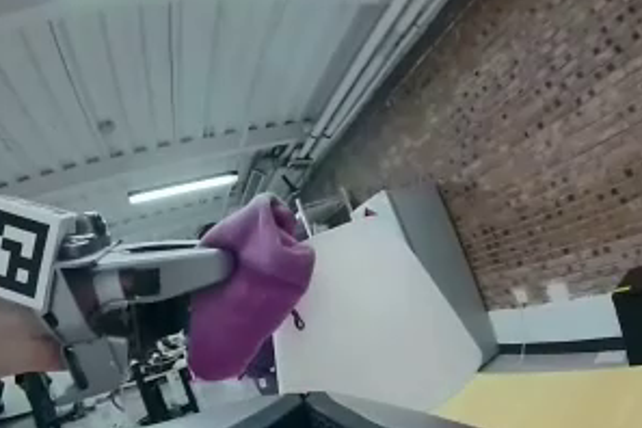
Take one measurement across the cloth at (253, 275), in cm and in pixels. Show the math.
Real size: about 14.6 cm
Opposite edges: (233, 378), (269, 195)
Size in the image = sqrt((269 - 233)^2 + (378 - 195)^2) = 187 px
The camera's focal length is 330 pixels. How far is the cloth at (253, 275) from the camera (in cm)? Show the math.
Depth = focal length * real size / size in the image = 330 * 14.6 / 187 = 25.8 cm
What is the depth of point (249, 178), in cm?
419.5
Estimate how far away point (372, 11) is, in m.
2.324
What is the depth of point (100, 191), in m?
3.366
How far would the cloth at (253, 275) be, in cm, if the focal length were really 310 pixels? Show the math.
Depth = focal length * real size / size in the image = 310 * 14.6 / 187 = 24.2 cm
